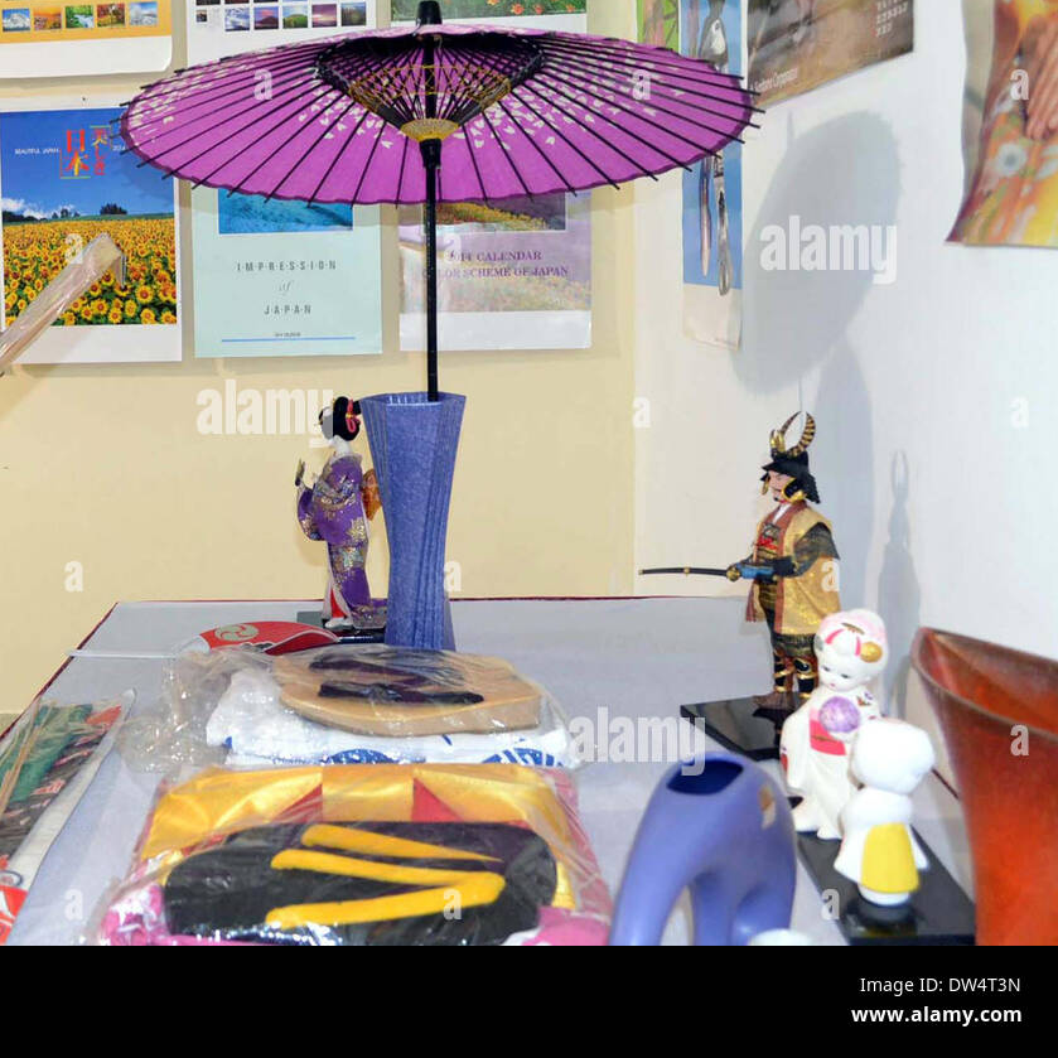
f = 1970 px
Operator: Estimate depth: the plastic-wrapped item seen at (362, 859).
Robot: 1.45 m
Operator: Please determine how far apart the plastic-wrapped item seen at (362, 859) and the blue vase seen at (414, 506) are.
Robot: 0.56 m
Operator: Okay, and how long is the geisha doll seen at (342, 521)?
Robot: 0.25 m
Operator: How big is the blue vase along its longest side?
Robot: 0.25 m
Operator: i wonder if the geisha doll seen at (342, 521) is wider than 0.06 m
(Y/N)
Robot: Y
